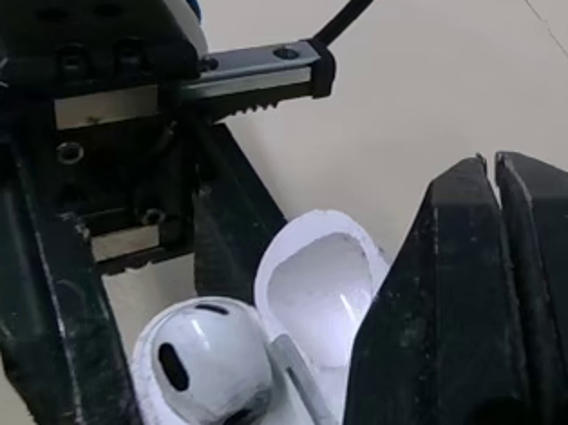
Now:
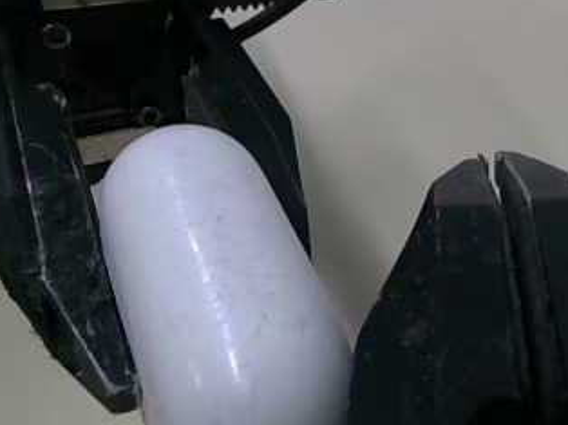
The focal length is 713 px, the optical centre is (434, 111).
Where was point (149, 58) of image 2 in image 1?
[153, 171]
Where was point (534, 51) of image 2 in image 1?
[515, 132]
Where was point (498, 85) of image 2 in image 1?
hidden
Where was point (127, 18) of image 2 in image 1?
[135, 136]
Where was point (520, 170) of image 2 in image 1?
on the gripper
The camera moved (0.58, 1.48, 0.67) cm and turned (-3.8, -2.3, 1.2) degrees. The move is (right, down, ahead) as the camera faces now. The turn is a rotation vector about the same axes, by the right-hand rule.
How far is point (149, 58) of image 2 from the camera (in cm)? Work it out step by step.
In image 1: (153, 171)
Lens distortion: small
Without the rotation = (153, 171) rotated by (3.8, 2.3, -1.2) degrees = (187, 128)
Parallax in y = 128 - 58 = 70 px
Pixels from centre = 128 - 111 = 17 px
Depth = (focal length · move down - pixels from centre · move ahead) / parallax = (713 · 1.48 - 17 · 0.67) / 70 = (1055.24 - 11.39) / 70 = 1043.85 / 70 = 14.9 cm
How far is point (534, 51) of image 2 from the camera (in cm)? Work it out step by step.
In image 1: (515, 132)
Lens distortion: small
Without the rotation = (515, 132) rotated by (3.8, 2.3, -1.2) degrees = (544, 83)
Parallax in y = 83 - 51 = 32 px
Pixels from centre = 83 - 111 = -28 px
Depth = (focal length · move down - pixels from centre · move ahead) / parallax = (713 · 1.48 - (-28) · 0.67) / 32 = (1055.24 - (-18.76)) / 32 = 1074 / 32 = 33.6 cm
